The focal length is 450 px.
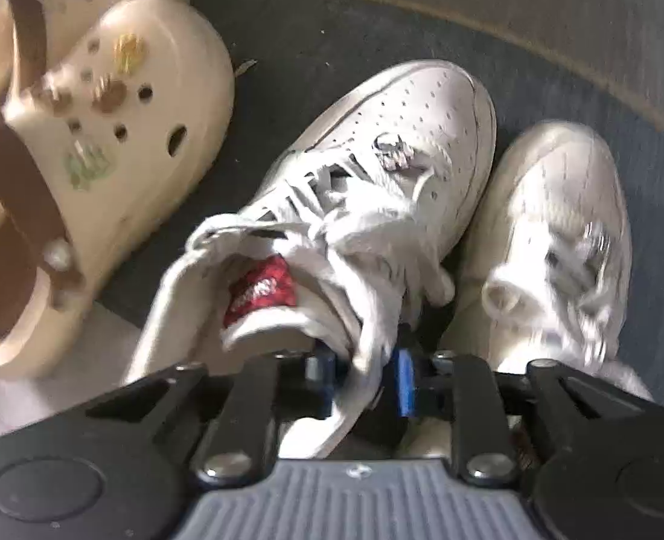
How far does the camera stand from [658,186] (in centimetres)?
24.5

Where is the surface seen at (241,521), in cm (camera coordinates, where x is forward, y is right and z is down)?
(5.0, -1.2, 3.2)

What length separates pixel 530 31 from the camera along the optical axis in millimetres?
278

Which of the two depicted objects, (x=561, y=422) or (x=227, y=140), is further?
(x=227, y=140)

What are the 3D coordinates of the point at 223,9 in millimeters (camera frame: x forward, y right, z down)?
(296, -85, -195)

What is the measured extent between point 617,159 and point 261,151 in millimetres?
235

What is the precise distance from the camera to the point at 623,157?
0.826ft

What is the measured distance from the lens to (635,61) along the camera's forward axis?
10.61 inches

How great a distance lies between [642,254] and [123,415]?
0.28 meters

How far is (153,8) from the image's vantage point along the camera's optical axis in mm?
217

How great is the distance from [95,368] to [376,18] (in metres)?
0.30

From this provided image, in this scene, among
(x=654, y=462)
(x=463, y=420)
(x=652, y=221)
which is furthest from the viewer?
(x=652, y=221)

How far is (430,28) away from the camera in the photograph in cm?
28.2

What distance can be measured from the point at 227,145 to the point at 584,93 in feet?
0.81

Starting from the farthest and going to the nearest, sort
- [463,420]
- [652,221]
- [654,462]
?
1. [652,221]
2. [463,420]
3. [654,462]

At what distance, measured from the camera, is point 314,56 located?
0.28 metres

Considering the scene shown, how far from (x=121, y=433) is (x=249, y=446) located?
0.02m

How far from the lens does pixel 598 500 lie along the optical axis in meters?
0.05

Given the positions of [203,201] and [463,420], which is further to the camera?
[203,201]

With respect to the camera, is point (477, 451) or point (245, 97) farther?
point (245, 97)

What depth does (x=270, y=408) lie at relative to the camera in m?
0.08

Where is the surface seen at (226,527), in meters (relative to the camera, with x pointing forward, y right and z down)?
(0.049, -0.014, 0.032)
